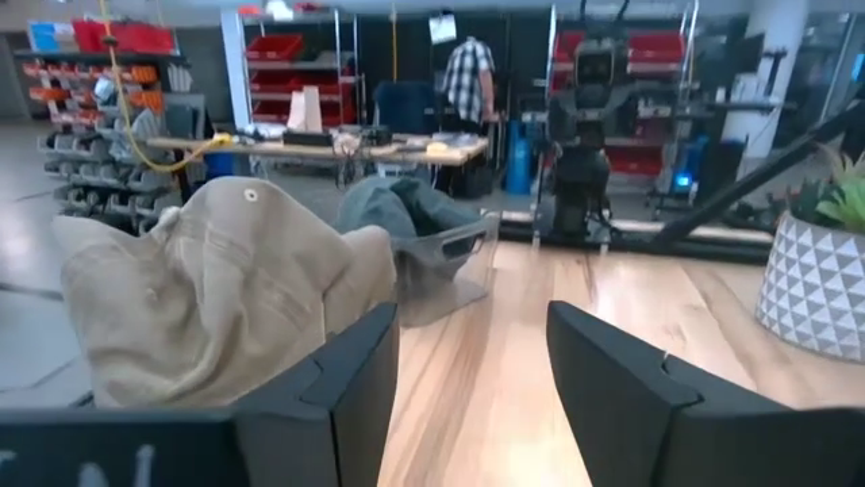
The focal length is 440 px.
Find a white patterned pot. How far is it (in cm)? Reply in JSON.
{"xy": [812, 292], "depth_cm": 43.8}
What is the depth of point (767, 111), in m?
3.50
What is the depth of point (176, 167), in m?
2.59
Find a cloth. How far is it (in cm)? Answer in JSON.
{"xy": [208, 299], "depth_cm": 24.3}
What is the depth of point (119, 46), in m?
2.30
